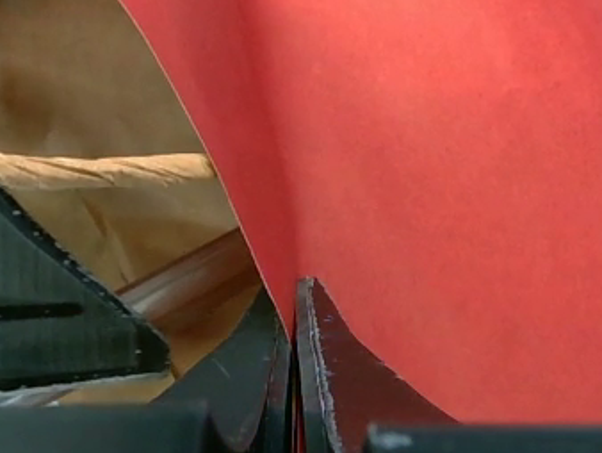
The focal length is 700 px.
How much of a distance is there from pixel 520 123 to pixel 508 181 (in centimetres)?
1.8

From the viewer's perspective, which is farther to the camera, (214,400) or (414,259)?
(414,259)

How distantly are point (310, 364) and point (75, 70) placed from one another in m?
0.232

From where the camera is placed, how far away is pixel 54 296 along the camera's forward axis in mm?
211

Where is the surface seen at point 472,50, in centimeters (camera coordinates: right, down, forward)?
(4.8, -4.9, 19.2)

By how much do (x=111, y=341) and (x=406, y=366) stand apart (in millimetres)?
102

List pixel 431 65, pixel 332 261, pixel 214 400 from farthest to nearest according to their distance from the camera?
pixel 431 65
pixel 332 261
pixel 214 400

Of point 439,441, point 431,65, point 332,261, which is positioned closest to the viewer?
point 439,441

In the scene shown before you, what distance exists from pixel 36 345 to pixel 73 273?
0.023m

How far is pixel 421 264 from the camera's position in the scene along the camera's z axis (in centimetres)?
17.0

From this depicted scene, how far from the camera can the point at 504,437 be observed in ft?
0.115

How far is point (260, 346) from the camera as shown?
0.105 metres

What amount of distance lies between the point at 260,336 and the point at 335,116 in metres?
0.081

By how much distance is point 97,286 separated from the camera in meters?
0.219

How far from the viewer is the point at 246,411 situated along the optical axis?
8.2 centimetres

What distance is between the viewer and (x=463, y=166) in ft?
0.596

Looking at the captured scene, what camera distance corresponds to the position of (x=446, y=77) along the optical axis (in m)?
0.188

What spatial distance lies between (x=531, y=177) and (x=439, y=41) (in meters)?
0.045

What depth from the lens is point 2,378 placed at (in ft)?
0.664

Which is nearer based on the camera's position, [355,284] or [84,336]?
[355,284]

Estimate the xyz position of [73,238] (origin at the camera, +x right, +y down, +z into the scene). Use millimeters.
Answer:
(-97, 5, 299)

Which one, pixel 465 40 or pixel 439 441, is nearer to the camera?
pixel 439 441

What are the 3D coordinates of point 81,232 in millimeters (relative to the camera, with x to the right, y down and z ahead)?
(-94, 2, 301)
